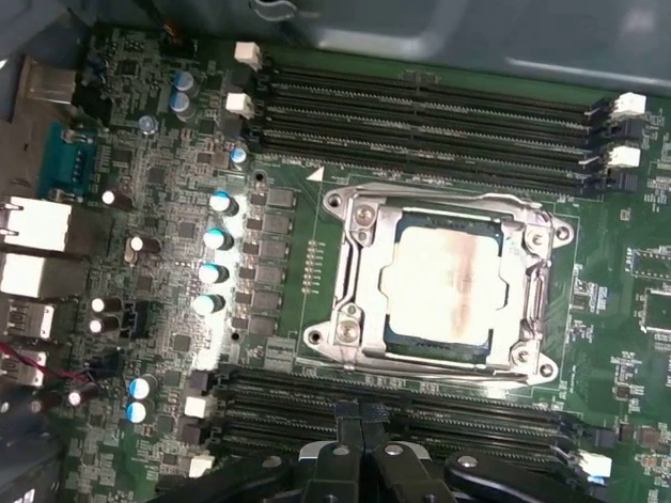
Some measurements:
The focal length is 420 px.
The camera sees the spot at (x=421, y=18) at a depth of 6.2 inches.
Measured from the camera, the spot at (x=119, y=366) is 6.8 inches away.
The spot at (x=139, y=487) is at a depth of 6.7 inches.
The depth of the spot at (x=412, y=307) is 6.5 inches.
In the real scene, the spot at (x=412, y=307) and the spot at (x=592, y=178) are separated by 3.4 inches, point to point.
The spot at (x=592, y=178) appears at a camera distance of 6.6 inches.
